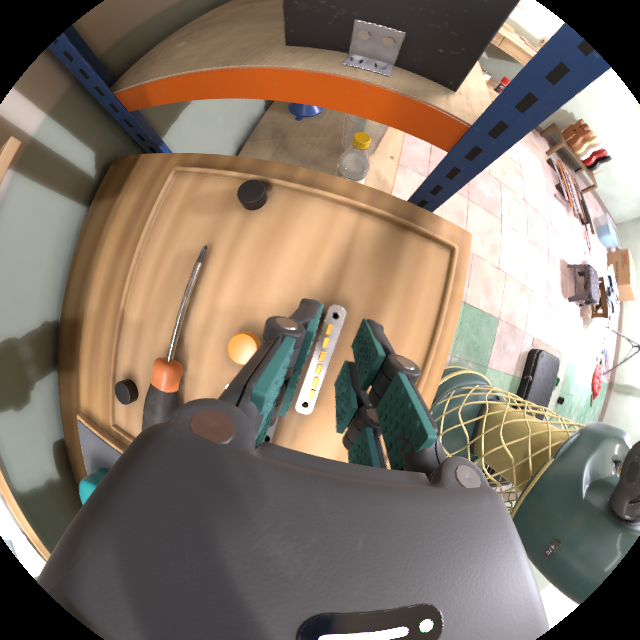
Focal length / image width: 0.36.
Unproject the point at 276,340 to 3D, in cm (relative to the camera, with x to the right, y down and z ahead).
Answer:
(-1.4, 0.7, 7.5)

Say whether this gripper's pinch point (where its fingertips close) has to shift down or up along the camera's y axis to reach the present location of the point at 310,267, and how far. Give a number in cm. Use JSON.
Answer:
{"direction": "up", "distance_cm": 6.5}

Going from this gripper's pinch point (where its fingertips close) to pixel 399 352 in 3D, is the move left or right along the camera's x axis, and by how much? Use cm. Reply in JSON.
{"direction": "right", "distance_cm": 6.3}

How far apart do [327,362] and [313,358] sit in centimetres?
1.1

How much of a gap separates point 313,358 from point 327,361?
0.011 meters

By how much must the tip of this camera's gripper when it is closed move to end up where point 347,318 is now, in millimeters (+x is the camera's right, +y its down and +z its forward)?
(17, -24, 59)

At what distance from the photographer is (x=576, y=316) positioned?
115.9 centimetres

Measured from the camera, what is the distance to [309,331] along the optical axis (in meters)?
0.092

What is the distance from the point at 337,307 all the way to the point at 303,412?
0.087m

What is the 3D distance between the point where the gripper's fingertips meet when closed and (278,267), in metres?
0.094

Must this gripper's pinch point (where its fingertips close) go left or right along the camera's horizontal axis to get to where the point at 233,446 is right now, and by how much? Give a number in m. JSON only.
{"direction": "left", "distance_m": 0.019}

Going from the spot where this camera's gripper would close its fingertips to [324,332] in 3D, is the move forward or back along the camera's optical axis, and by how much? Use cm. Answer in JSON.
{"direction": "forward", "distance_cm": 4.8}

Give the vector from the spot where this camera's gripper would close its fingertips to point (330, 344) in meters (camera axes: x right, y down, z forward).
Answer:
(0.003, -0.004, 0.048)

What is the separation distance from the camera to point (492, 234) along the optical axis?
109.9cm

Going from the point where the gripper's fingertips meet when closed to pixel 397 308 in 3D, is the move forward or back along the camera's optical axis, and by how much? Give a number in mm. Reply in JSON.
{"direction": "forward", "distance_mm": 61}

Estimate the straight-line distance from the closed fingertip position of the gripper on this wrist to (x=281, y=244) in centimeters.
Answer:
10.8

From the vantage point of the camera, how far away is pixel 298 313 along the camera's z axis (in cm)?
10.6

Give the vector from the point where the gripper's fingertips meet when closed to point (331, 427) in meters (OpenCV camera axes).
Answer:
(0.005, 0.070, 0.059)

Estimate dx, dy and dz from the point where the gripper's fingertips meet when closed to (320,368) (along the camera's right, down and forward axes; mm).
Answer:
(-4, 14, 44)

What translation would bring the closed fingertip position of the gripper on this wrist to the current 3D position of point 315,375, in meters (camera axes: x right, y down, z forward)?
(-0.008, 0.020, 0.048)
